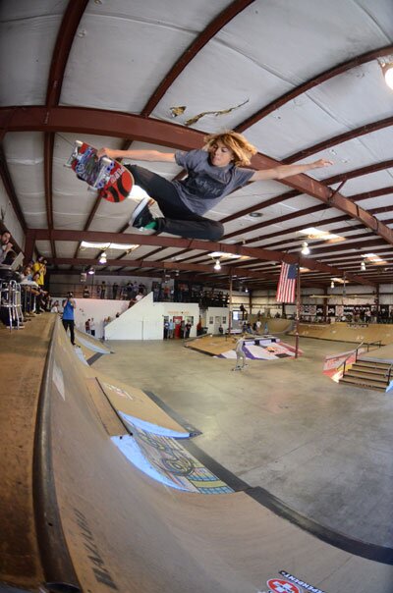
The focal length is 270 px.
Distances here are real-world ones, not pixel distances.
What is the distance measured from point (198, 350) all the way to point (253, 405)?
7675 mm

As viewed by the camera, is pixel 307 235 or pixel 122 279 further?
pixel 122 279

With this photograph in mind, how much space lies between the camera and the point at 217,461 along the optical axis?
3660 mm

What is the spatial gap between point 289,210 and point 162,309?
41.2ft

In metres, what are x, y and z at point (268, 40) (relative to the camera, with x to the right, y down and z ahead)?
(0.71, -2.50, 2.66)

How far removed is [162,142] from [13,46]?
1834 millimetres

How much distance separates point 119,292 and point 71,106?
1981cm

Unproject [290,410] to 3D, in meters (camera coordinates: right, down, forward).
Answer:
(1.95, 2.38, 5.64)

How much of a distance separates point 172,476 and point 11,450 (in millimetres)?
2388

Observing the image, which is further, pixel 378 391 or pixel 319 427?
pixel 378 391

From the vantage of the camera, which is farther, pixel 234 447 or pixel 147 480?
pixel 234 447

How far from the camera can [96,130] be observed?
3748 millimetres

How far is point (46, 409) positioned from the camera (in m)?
1.20

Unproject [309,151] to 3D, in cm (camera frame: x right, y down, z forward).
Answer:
(187, -239, 447)

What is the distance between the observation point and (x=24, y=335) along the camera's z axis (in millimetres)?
3449

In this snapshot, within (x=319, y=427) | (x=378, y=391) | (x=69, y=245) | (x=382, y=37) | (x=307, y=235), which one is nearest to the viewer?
(x=382, y=37)

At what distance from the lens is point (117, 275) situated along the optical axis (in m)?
23.4

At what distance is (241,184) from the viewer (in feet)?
7.10

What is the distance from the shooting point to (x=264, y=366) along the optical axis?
406 inches

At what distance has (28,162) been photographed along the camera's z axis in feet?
17.0

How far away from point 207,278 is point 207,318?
424cm

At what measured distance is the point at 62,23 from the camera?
258cm

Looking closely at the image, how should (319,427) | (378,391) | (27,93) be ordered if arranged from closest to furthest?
1. (27,93)
2. (319,427)
3. (378,391)
